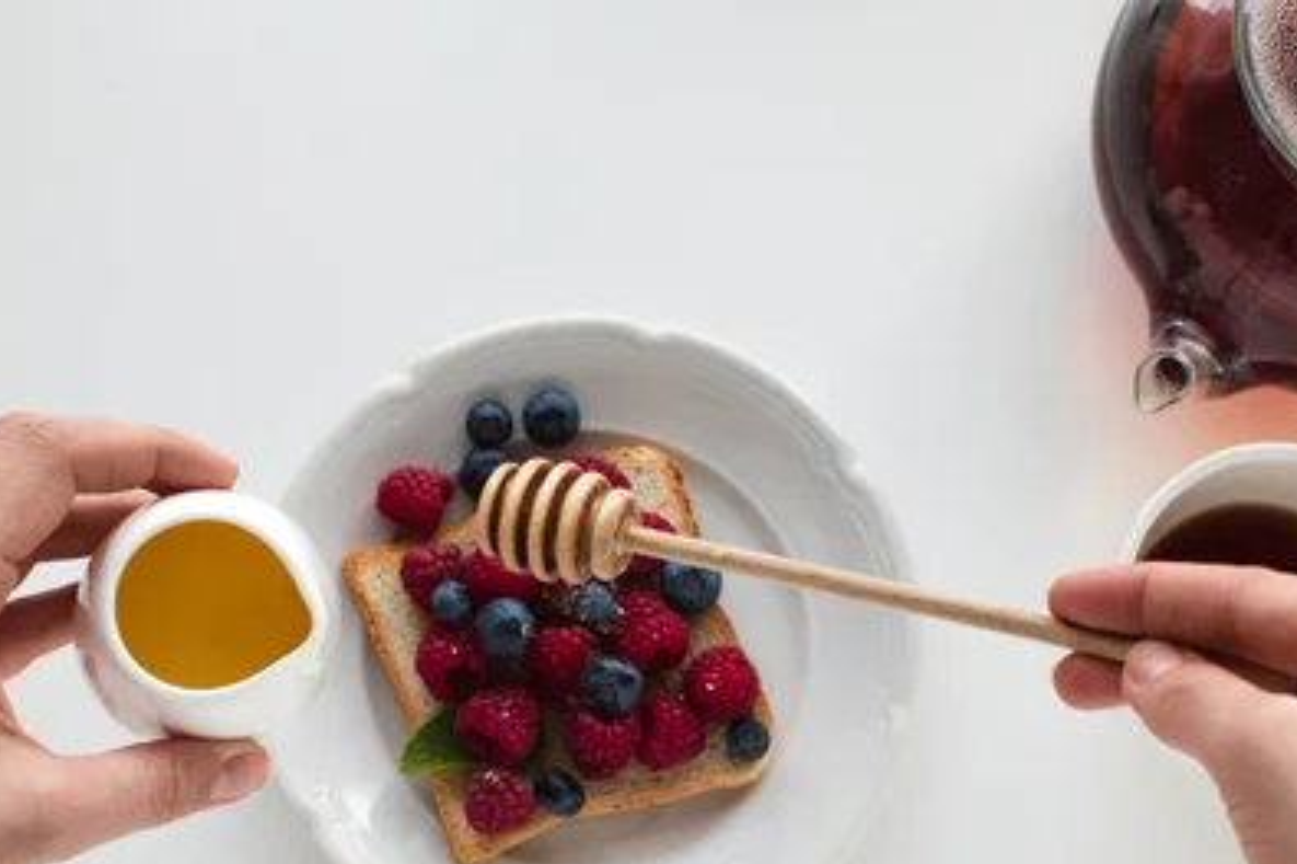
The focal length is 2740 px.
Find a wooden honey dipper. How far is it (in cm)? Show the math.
Pixel: (615, 530)
Endpoints: (484, 504), (1292, 681)
Span in the image = √((1292 - 484)² + (681 - 504)²) = 827 px
True span ≈ 20.5 cm
Distance from the camera = focal length × true span / span in the image = 2740 × 20.5 / 827 = 67.9 cm
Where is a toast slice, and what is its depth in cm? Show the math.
Pixel: (599, 796)
Endpoints: (366, 629), (773, 734)
Span in the image = √((773 - 366)² + (734 - 629)²) = 420 px
True span ≈ 12.2 cm
Distance from the camera = focal length × true span / span in the image = 2740 × 12.2 / 420 = 79.6 cm
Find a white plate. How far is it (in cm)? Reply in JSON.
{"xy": [786, 635], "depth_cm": 80.5}
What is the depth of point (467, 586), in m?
0.788
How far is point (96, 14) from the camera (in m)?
0.827
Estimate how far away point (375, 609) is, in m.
0.793
